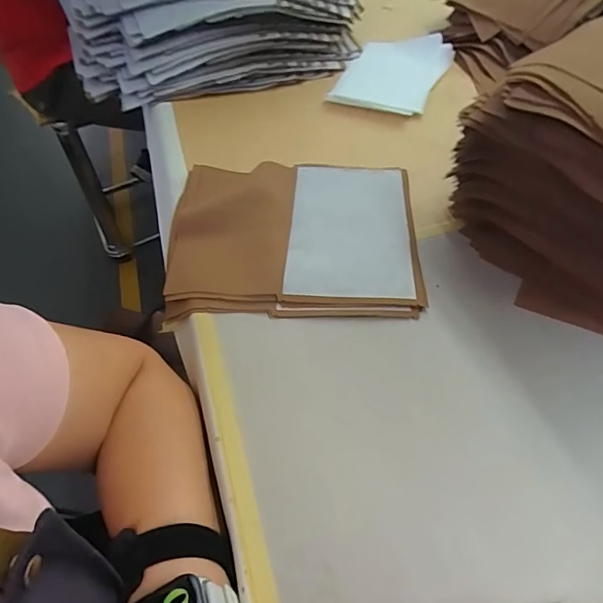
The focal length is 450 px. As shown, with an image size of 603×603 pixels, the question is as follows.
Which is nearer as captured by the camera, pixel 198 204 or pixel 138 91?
pixel 198 204

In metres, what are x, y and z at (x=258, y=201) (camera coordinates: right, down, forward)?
(-0.042, -0.096, 0.434)

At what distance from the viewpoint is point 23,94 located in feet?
3.528

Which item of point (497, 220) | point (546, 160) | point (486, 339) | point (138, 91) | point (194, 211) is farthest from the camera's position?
point (138, 91)

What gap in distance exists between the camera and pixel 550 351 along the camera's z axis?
35.2cm

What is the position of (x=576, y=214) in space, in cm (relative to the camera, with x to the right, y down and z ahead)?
(21.0, -6.6, 34.6)

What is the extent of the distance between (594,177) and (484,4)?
19.49 inches

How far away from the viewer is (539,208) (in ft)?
1.205

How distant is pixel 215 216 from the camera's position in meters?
0.438

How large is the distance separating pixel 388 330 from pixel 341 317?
40 mm

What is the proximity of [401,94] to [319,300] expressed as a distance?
0.494 metres

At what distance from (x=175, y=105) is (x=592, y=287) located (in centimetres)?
54.5

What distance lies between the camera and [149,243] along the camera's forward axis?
56.37 inches

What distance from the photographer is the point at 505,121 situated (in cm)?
33.3

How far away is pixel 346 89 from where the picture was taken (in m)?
0.679

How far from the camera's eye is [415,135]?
587mm

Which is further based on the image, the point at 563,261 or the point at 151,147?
the point at 151,147

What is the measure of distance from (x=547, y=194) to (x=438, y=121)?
0.263m

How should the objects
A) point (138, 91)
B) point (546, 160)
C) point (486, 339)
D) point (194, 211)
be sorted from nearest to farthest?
point (546, 160) < point (486, 339) < point (194, 211) < point (138, 91)

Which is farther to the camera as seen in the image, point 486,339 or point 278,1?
point 278,1

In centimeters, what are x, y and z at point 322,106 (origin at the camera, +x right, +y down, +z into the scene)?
(2.7, -25.3, 58.7)

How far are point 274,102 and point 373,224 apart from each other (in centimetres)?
28.8

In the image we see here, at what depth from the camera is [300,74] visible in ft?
2.098
